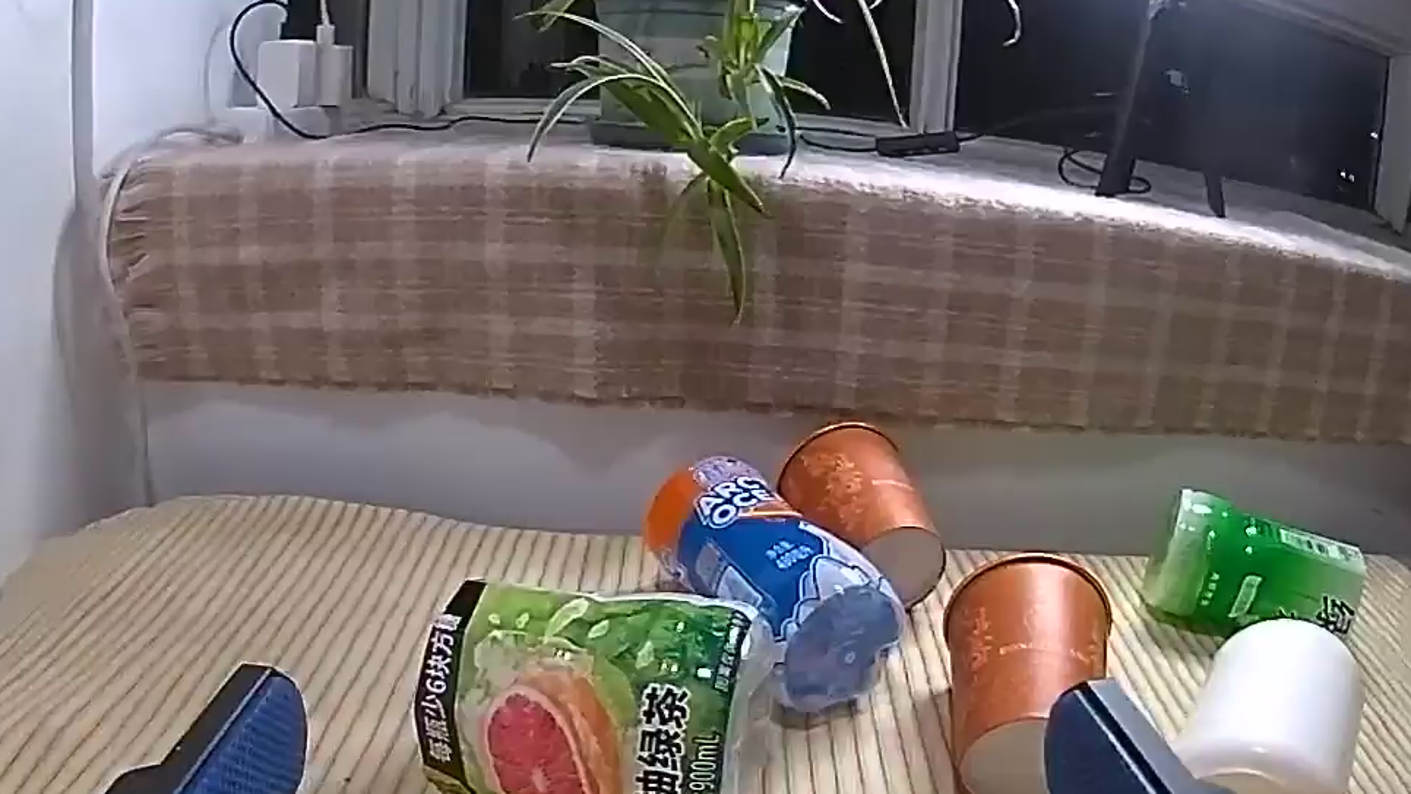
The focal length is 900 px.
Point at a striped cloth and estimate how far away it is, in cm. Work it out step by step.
Position in the image: (391, 263)
Edges: (781, 411), (795, 166)
Size in the image = √((795 - 781)² + (411 - 166)²) = 245 px
Physical size ≈ 13.4 cm
Depth = focal length × physical size / size in the image = 900 × 13.4 / 245 = 49.2 cm
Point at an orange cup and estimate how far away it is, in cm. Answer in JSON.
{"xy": [1025, 626], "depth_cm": 30.8}
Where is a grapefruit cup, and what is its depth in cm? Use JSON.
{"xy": [554, 758], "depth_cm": 24.4}
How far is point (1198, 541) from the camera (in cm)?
39.2
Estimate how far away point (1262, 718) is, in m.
0.237
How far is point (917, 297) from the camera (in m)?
0.473
